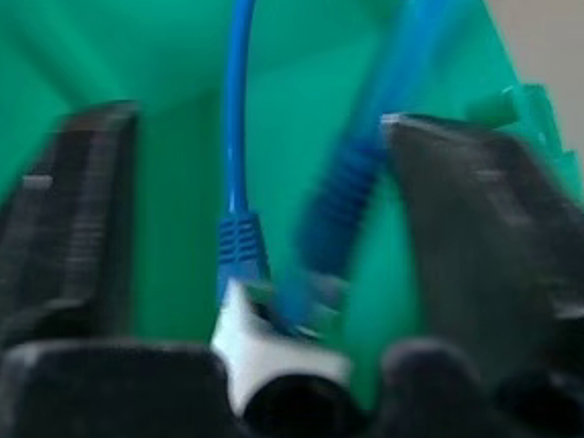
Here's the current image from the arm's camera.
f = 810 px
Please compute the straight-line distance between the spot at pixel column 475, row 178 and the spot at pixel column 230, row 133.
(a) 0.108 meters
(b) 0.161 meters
a

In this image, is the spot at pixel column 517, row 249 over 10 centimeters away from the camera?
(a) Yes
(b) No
b

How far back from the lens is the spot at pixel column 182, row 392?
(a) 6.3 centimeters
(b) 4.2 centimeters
a

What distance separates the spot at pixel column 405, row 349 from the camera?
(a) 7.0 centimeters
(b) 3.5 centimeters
a

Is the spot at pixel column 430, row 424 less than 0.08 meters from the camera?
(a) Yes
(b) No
a

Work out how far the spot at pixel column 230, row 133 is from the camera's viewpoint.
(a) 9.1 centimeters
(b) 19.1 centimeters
b

